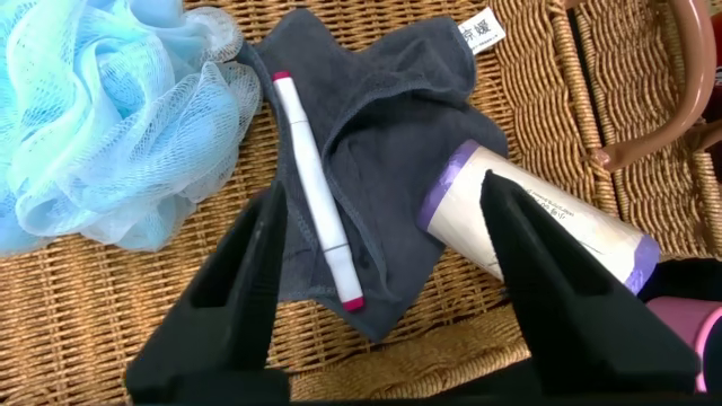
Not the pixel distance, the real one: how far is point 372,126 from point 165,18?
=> about 11.8 cm
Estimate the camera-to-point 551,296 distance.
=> about 8.1 cm
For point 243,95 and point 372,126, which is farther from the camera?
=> point 372,126
